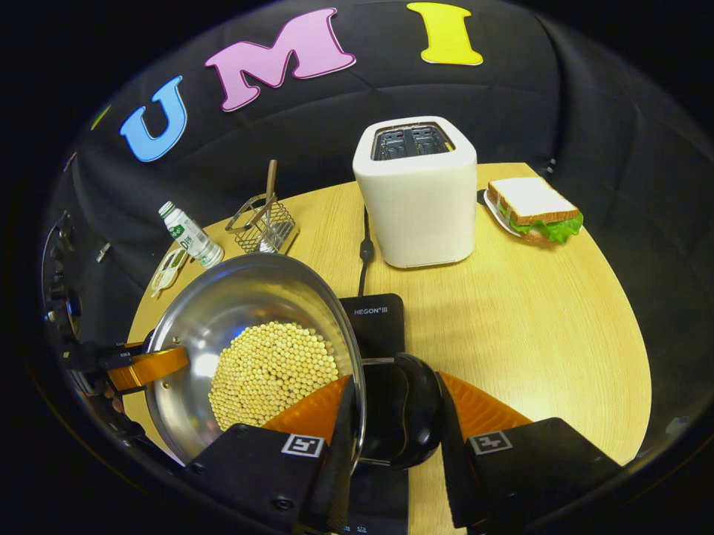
The beans at pixel column 271, row 371 is how far from the camera?
20 cm

Under 20 cm from the camera, the spot at column 428, row 126?
nope

what's the real distance the sandwich at pixel column 535, row 210 to the beans at pixel column 271, row 371
37 cm

